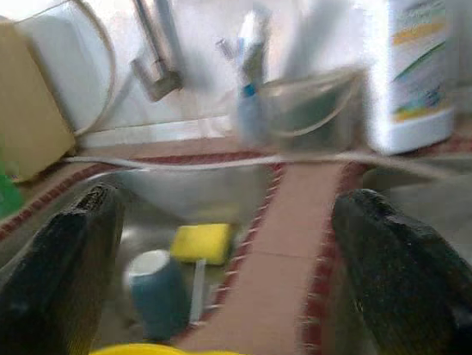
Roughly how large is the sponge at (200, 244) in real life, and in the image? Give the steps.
True size ≈ 9.8 cm
Endpoints: (172, 244), (229, 244)
Size in the image = 229 - 172 = 57 px
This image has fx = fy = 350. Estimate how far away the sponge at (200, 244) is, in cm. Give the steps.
Depth = focal length × true size / size in the image = 350 × 9.8 / 57 = 60.2 cm
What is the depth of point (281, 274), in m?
0.287
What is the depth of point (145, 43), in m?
0.569
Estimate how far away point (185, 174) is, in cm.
55.4
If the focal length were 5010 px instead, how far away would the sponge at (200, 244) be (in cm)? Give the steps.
Depth = focal length × true size / size in the image = 5010 × 9.8 / 57 = 861.4 cm
